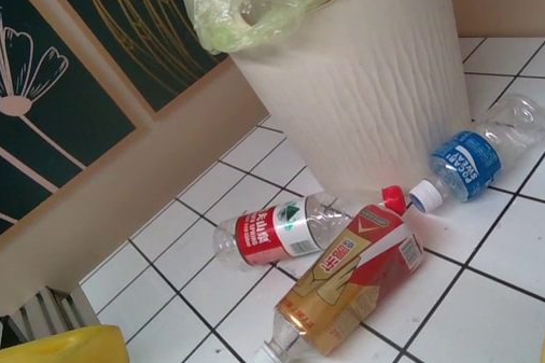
**If the blue-label bottle at x=470, y=163 had been mistakenly moved to exactly where the orange tea bottle at x=346, y=287 is, which way would it need to go back in the image, left or right?**
Right

**Turn this photo 90° to the right: does the orange tea bottle at x=346, y=287 end up above or below the blue-label bottle at x=470, y=163?**
Above

